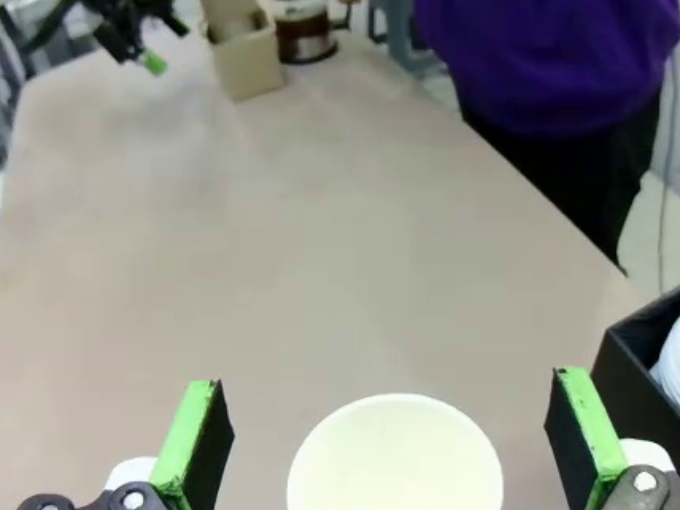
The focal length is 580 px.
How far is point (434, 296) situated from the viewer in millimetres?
503

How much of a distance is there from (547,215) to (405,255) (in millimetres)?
150

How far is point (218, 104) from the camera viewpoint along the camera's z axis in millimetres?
793

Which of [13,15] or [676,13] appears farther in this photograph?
[13,15]

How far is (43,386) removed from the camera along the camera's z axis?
48.7 cm

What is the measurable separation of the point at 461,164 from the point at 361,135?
0.13m

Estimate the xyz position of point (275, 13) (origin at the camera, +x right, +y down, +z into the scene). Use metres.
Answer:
(-0.098, -0.359, 0.808)

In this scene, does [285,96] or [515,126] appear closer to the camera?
[515,126]

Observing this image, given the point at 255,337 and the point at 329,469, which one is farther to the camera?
the point at 255,337

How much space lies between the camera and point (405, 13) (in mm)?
2284

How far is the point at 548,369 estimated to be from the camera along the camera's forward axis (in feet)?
1.42

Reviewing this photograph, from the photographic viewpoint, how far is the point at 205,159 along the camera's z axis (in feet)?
2.29

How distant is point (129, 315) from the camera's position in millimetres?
535

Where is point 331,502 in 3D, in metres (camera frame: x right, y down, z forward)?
(-0.005, 0.125, 0.275)

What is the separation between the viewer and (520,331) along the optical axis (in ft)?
1.52

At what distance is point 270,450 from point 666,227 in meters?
1.72

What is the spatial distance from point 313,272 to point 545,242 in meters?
0.22

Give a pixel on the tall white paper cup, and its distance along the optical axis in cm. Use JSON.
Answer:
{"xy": [394, 498], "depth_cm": 32.3}
